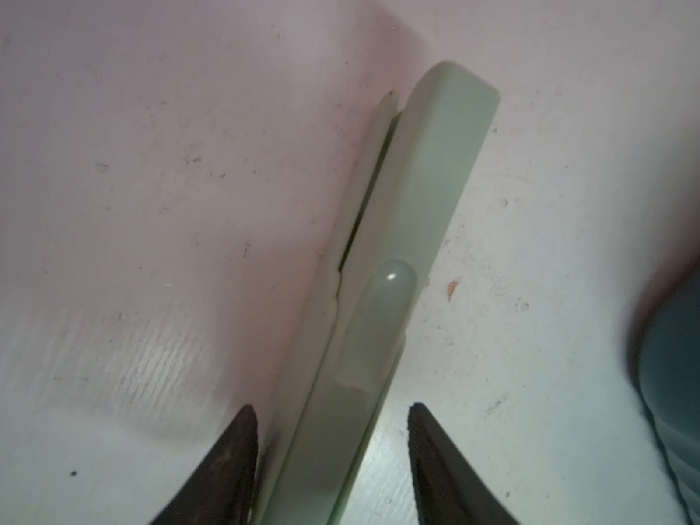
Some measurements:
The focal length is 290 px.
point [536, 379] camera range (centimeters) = 14.7
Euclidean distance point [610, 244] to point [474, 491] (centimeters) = 13.7
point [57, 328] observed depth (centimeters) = 8.6
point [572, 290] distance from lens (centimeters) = 14.6
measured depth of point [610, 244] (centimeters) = 14.9
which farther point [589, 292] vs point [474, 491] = point [589, 292]
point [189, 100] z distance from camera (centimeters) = 8.9
